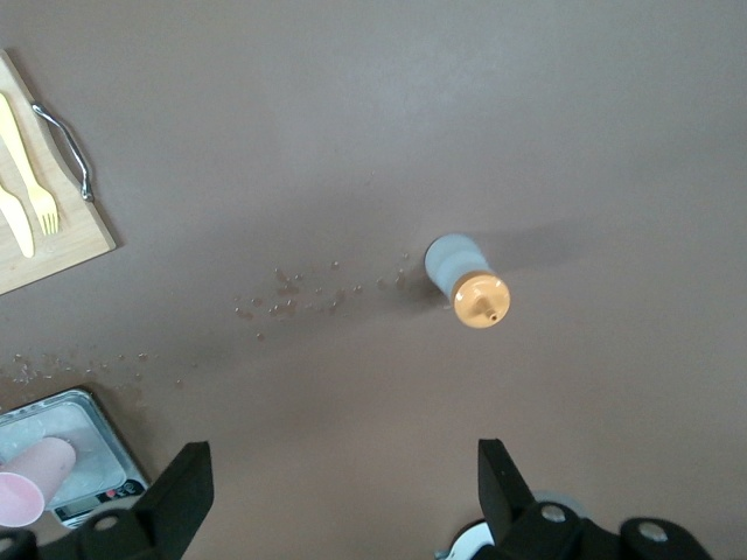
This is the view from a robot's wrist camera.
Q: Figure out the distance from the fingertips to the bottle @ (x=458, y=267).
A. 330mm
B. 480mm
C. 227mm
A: A
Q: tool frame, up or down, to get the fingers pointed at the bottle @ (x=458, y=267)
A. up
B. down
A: A
